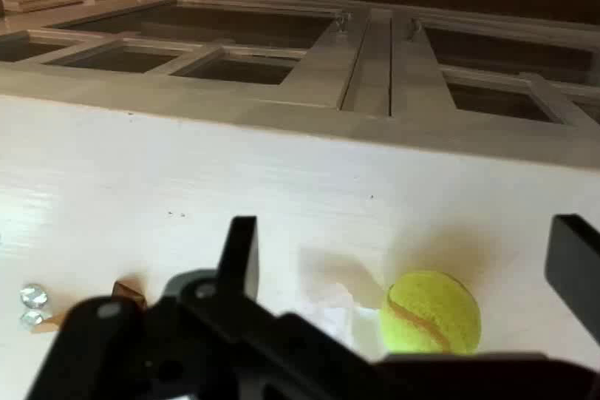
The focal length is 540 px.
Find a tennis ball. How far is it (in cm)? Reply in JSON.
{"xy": [430, 316], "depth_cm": 32.5}
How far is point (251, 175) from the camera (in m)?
0.362
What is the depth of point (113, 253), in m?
0.400
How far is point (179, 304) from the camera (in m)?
0.112
